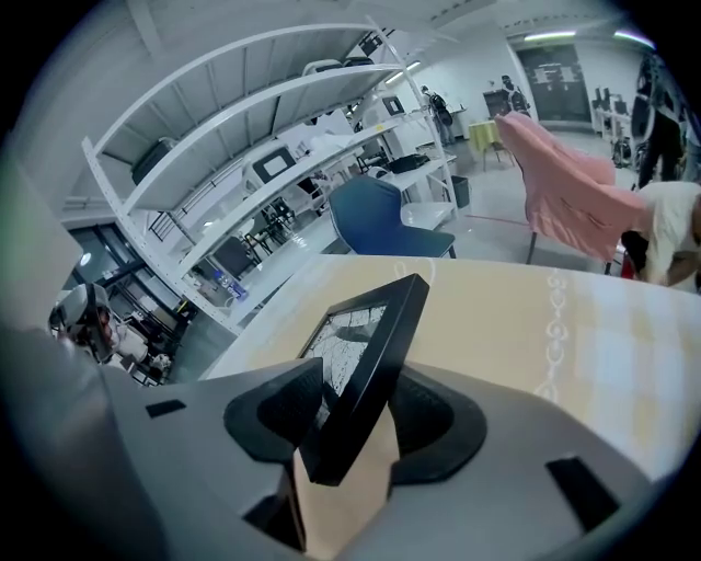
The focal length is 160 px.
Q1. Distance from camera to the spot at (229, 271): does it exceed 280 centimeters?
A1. Nope.

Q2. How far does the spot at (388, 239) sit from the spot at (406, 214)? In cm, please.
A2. 90.3

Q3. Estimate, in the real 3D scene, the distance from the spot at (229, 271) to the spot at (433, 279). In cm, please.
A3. 174.6

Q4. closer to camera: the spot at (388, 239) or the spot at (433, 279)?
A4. spot at (433, 279)

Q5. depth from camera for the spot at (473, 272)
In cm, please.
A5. 15.6

